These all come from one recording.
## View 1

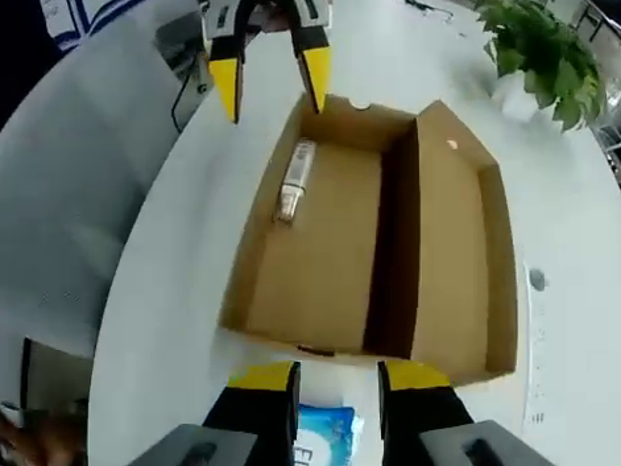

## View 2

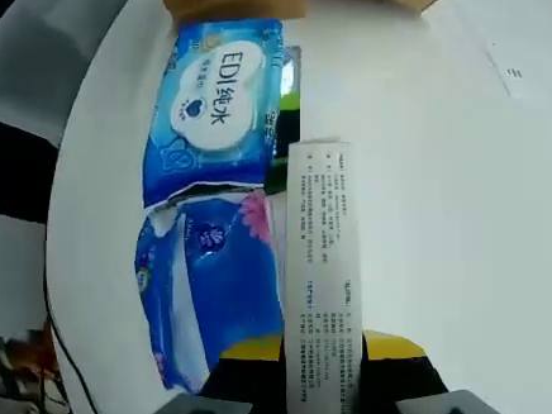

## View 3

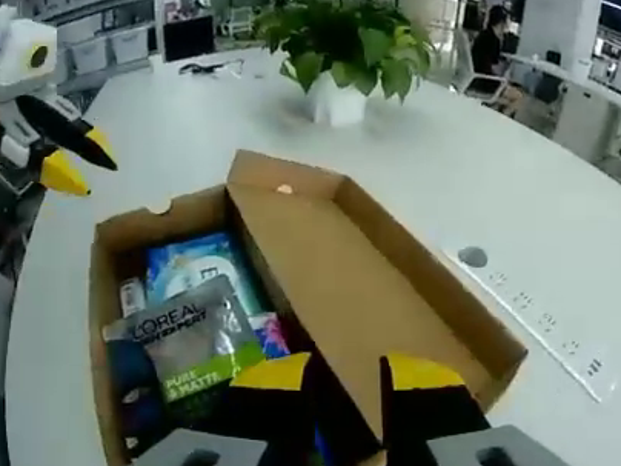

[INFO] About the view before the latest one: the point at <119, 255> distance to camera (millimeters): 214
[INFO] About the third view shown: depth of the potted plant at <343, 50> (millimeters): 526
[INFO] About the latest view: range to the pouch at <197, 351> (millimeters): 203
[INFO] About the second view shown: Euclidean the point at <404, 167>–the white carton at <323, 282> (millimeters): 145
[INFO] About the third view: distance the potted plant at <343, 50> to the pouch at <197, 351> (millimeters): 544
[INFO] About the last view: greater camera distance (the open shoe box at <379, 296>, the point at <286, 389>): open shoe box at <379, 296>
